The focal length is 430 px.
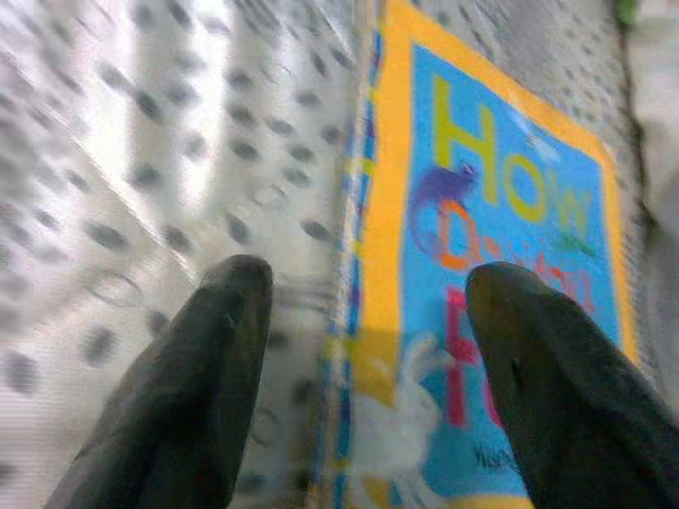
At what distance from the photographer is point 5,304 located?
87 mm

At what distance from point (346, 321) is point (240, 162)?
5.2cm

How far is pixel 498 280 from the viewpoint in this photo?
0.294 feet

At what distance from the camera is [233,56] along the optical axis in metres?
0.126

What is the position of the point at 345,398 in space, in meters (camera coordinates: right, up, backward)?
(0.000, -0.037, -0.111)

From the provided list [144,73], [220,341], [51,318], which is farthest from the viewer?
[144,73]

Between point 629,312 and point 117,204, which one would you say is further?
point 629,312

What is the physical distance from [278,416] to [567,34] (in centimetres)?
24.2

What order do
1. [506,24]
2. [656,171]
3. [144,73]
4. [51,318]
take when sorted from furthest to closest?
[656,171], [506,24], [144,73], [51,318]

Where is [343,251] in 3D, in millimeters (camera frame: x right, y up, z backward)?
(0, 1, -120)

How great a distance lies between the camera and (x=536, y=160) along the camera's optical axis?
18.4cm

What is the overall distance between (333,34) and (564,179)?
123 millimetres

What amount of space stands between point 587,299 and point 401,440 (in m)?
0.116

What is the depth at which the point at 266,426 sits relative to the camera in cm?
10.1

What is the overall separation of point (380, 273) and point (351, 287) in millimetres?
11

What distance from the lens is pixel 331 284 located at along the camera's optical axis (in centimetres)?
11.6

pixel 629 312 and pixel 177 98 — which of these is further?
pixel 629 312

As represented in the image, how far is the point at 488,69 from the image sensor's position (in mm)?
182

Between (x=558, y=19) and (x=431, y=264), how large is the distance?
0.178 m

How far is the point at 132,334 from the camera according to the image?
0.092 meters

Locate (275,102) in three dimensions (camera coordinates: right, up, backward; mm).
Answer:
(-20, 45, -126)

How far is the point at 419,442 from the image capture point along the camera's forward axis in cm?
11.6
